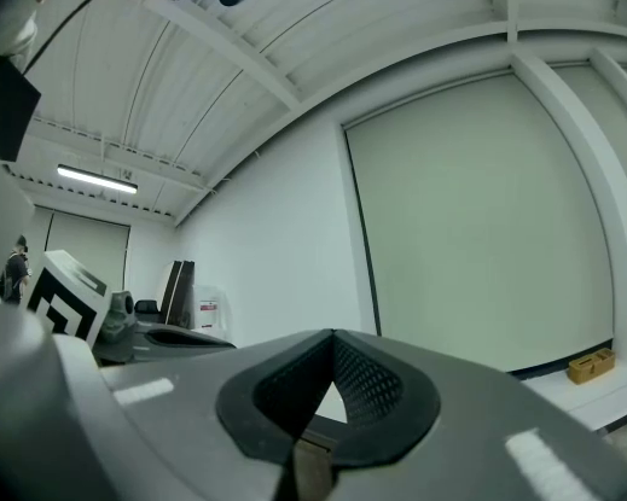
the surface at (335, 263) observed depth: 1091 millimeters
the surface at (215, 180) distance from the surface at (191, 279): 1461 millimeters
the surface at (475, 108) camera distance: 709 millimeters
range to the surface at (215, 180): 2152 millimeters
